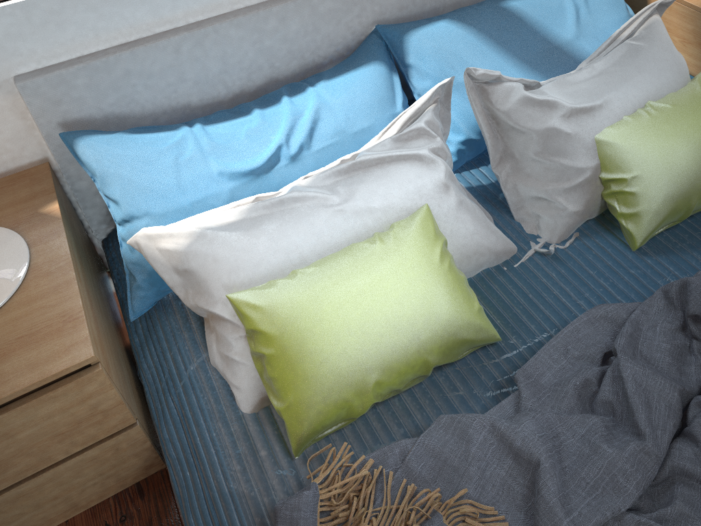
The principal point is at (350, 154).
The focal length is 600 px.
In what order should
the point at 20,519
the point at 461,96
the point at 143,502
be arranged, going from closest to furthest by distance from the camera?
the point at 20,519 → the point at 143,502 → the point at 461,96

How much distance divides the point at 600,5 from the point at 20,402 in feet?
5.89

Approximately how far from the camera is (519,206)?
150 cm

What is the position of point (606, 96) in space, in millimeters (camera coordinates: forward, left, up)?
(1473, -631, 144)

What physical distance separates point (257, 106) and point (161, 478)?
35.7 inches

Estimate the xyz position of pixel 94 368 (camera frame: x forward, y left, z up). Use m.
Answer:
(1.08, 0.46, -0.39)

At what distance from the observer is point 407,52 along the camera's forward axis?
1644 mm

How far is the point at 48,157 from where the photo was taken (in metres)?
1.49

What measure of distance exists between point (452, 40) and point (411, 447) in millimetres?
1036

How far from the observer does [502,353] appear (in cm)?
124

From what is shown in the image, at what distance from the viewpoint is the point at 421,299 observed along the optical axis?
45.8 inches

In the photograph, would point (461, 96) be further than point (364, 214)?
Yes

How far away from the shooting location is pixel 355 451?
111cm

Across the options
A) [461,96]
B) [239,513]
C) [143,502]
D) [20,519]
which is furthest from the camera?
[461,96]

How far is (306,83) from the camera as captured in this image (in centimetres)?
159

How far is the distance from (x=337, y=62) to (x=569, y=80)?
631 mm

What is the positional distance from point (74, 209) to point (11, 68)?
0.42 m

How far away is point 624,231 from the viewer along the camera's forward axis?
1.43 metres

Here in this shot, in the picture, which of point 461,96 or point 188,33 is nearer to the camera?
point 188,33

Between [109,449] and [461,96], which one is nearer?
[109,449]

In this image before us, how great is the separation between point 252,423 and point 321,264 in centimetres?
33

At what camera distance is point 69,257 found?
123cm

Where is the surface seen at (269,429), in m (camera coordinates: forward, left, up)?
(1.15, 0.16, -0.53)
